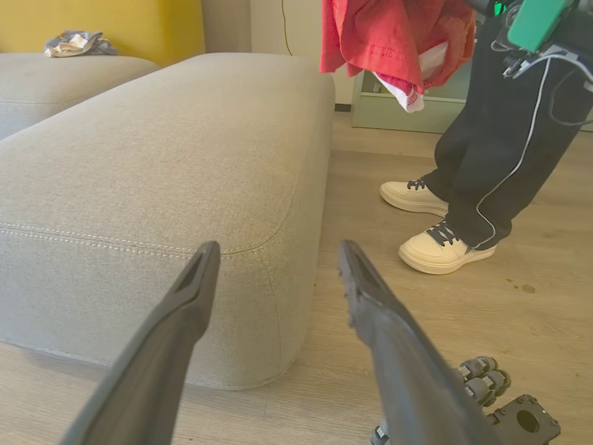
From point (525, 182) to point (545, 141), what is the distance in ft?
0.338

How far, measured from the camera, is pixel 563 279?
79.9 centimetres

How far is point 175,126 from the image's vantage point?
0.474 metres

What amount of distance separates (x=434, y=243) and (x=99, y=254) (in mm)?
726

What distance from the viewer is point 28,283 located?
13.54 inches

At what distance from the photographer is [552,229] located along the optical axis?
38.21 inches

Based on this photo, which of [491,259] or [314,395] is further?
[491,259]

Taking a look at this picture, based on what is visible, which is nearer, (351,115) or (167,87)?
(167,87)

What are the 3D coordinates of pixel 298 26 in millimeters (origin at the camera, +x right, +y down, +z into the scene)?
(10, -908, 1372)

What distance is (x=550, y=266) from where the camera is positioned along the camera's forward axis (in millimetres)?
837

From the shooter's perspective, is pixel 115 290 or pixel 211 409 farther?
pixel 211 409

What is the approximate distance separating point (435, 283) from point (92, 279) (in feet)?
2.371

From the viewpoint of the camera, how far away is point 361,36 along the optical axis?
238 millimetres

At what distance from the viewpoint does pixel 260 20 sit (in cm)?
136.2

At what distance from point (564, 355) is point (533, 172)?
15.16 inches

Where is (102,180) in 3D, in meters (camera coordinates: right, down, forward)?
(-0.240, -0.052, 0.366)

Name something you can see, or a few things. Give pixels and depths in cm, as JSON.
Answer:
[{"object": "yellow backrest", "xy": [79, 25], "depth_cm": 100.3}]

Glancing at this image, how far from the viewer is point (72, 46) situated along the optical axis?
0.886 m
